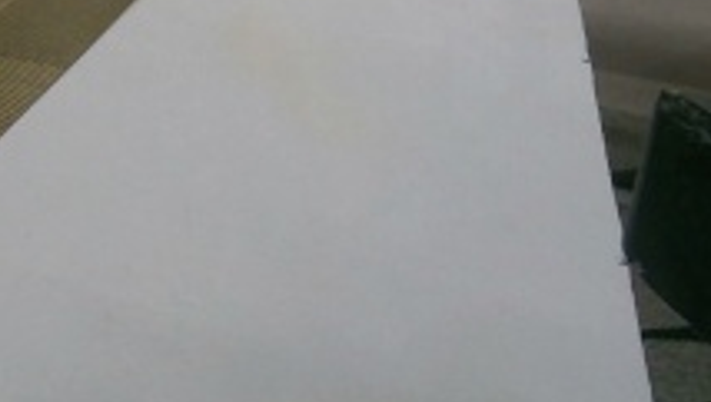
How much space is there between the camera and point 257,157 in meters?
0.24

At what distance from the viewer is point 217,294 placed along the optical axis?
0.19 metres

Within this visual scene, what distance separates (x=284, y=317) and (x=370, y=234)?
0.04 m

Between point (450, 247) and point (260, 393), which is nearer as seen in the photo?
point (260, 393)

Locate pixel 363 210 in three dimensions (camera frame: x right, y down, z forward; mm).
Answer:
(2, 3, 226)

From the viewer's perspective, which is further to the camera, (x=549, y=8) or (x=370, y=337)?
(x=549, y=8)

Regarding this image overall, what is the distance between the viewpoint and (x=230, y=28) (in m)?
0.31

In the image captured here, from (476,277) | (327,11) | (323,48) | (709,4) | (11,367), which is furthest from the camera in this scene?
(709,4)

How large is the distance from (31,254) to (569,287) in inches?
5.86

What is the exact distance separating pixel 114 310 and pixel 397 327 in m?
0.07

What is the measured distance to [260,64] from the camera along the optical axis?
0.28 meters

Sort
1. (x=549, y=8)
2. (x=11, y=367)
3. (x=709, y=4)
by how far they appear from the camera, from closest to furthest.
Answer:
1. (x=11, y=367)
2. (x=549, y=8)
3. (x=709, y=4)

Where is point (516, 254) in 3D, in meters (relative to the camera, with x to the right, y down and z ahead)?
(0.045, 0.015, 0.222)

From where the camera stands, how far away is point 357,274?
0.673 ft

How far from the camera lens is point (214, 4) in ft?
1.06

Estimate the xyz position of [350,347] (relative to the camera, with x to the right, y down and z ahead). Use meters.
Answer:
(-0.002, 0.036, 0.185)

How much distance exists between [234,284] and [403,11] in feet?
0.62

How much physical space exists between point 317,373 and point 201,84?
0.13 meters

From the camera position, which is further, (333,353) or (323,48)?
(323,48)

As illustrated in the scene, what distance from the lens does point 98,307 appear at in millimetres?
181

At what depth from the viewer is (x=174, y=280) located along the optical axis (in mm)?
193

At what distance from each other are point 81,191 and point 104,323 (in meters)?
0.05

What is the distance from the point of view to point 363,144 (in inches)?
9.99
